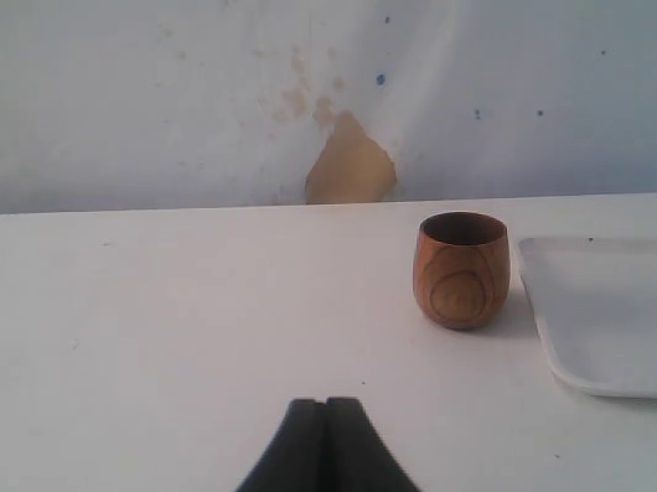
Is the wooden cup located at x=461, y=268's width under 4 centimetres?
Nope
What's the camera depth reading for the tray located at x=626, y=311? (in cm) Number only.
49.0
